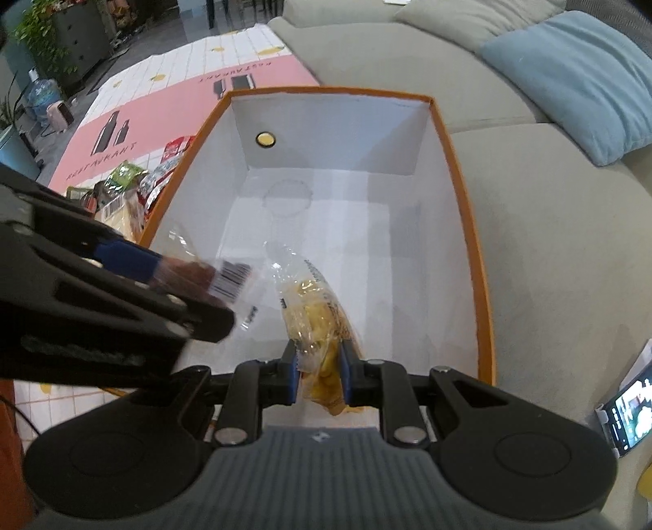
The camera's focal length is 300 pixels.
Prompt: Is the spot at (352,229) less than 45 centimeters out from the lens?
Response: yes

Prompt: Is the spot at (370,22) less than 50 centimeters out from the lens?
Response: no

Prompt: Is the spot at (367,139) less than 10 centimeters out from the lens?
Response: no

Prompt: Is the spot at (553,460) less than 2.1 centimeters out from the lens?
Response: no

Prompt: Is the spot at (184,39) less than 500 centimeters out from the lens?
Response: yes

